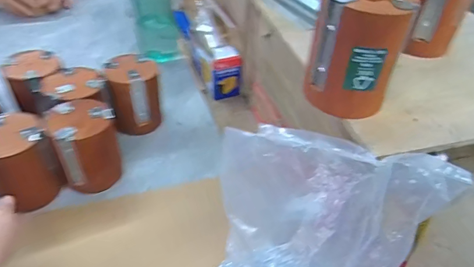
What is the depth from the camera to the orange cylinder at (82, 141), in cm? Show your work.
Edge pixels: (73, 100), (99, 193)
Real span parallel to the image plane ≈ 12.6 cm
Span in pixels = √((99 − 73)² + (193 − 100)²) = 97 px
Focal length ≈ 370 px
Depth = focal length × real span ÷ span in pixels = 370 × 12.6 ÷ 97 = 48.1 cm
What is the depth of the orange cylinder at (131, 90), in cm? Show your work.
Edge pixels: (125, 54), (146, 134)
Real span parallel to the image plane ≈ 12.8 cm
Span in pixels = √((146 − 125)² + (134 − 54)²) = 83 px
Depth = focal length × real span ÷ span in pixels = 370 × 12.8 ÷ 83 = 57.1 cm
